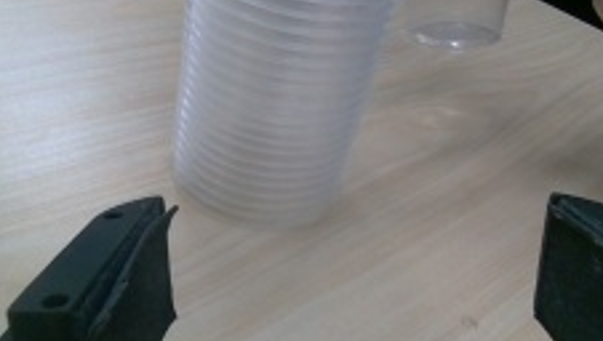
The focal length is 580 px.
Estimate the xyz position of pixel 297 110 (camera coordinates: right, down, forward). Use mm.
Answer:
(-1, -20, 193)

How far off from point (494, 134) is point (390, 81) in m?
0.068

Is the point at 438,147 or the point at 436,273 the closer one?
the point at 436,273

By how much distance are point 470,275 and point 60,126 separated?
0.181 m

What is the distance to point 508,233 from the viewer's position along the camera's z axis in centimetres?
25.4

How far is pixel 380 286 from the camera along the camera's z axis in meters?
0.212

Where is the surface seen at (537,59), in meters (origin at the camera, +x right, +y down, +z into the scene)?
(0.172, -0.080, 0.426)

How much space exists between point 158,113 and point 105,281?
20.4 cm

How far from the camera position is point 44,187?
0.216 metres

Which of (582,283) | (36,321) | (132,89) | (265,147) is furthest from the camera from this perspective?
(132,89)

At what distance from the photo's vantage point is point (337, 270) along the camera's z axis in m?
0.214

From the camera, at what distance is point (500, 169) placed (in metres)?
0.295

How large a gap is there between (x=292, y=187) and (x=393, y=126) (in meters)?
0.110

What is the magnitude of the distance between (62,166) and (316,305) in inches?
4.49

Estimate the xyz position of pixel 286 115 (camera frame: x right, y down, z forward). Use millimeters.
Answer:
(-5, -18, 193)

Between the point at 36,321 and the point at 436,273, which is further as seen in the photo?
the point at 436,273

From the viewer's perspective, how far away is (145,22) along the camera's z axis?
34.1 cm

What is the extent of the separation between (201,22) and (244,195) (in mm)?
63

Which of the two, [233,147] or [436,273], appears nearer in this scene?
[233,147]

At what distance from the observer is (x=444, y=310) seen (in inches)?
8.23

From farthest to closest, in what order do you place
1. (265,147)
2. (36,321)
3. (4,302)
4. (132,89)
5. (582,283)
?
(132,89) > (265,147) > (4,302) > (582,283) > (36,321)

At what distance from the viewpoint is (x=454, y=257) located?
0.233 meters

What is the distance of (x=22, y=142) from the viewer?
0.769 ft
